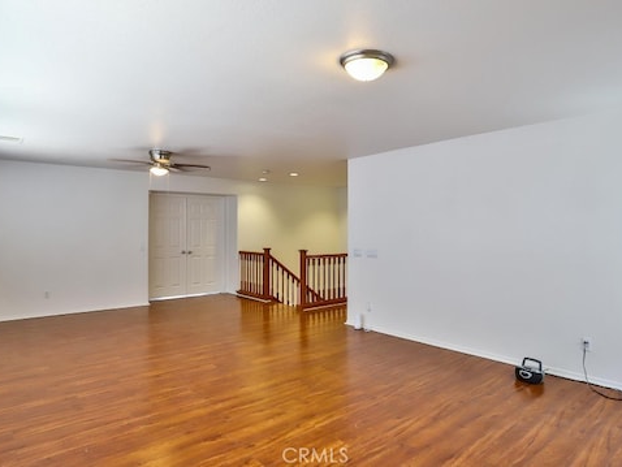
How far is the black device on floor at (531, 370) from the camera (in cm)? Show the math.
Edges: (514, 372), (544, 372)
Physical span ≈ 27.5 cm
Span in the image = 544 − 514 = 30 px
Focal length ≈ 430 px
Depth = focal length × physical span / span in the image = 430 × 27.5 / 30 = 394.2 cm
